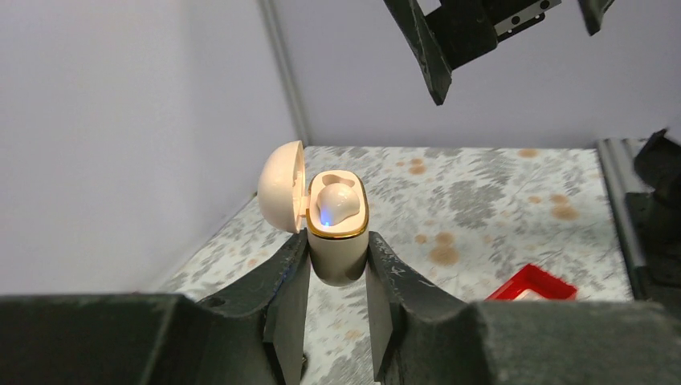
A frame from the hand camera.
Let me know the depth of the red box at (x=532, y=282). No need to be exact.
~46 cm
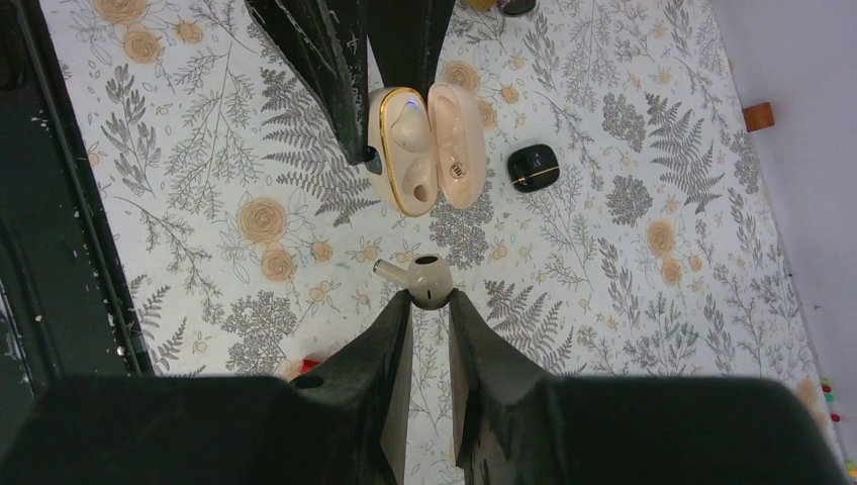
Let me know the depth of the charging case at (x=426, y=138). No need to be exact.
~18 cm
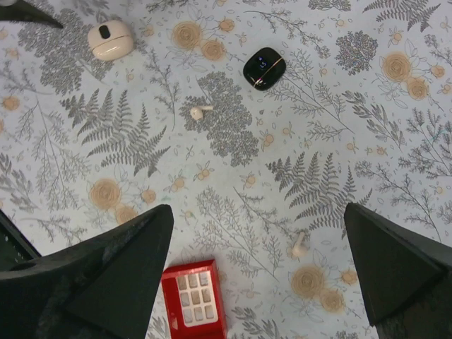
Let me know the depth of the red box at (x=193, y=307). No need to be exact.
~40 cm
